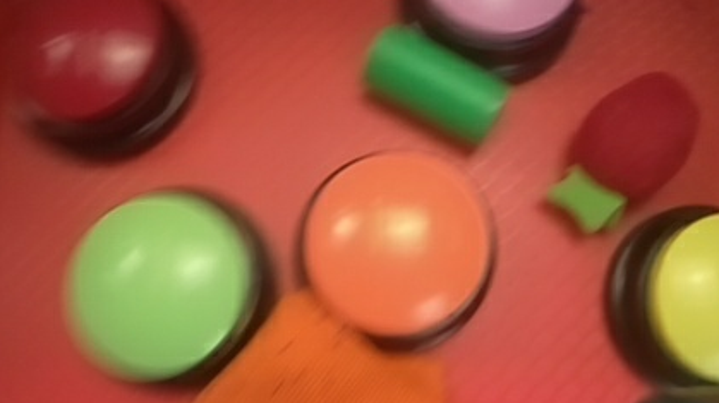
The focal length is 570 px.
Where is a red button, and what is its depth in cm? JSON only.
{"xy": [91, 43], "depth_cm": 23.6}
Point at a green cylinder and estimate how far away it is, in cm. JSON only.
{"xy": [412, 72], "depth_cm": 24.4}
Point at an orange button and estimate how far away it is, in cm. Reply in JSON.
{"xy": [397, 227], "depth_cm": 23.3}
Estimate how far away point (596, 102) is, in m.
0.271
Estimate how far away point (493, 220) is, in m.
0.262
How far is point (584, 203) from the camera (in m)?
0.248
